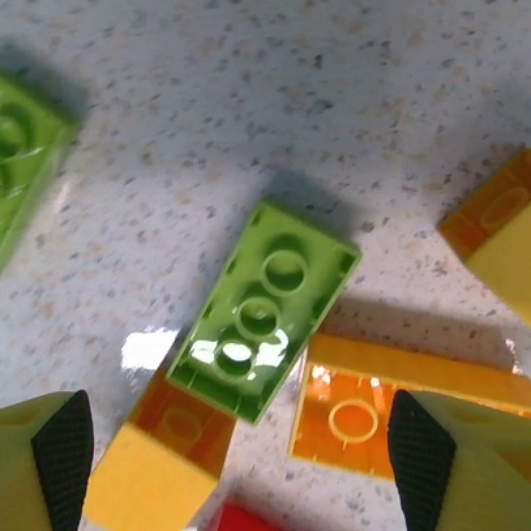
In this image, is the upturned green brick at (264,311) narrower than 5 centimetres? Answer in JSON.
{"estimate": true}

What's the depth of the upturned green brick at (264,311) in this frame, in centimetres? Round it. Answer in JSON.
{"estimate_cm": 15}

